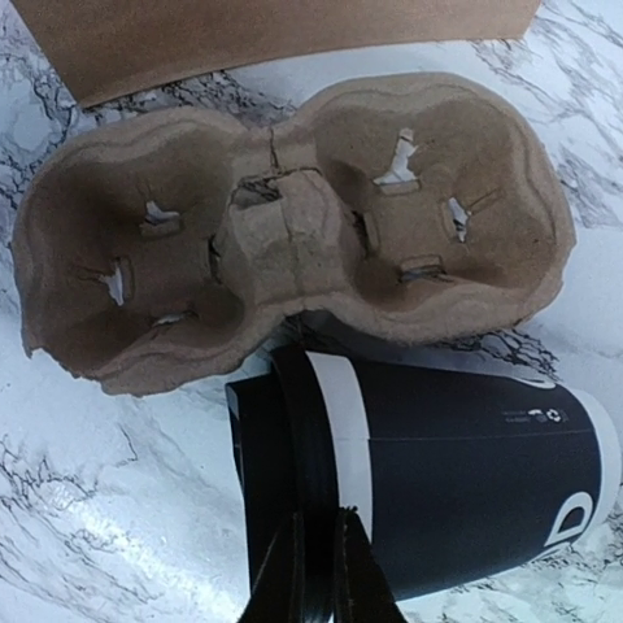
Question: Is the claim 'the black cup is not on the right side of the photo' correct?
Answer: no

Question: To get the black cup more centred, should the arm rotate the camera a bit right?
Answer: yes

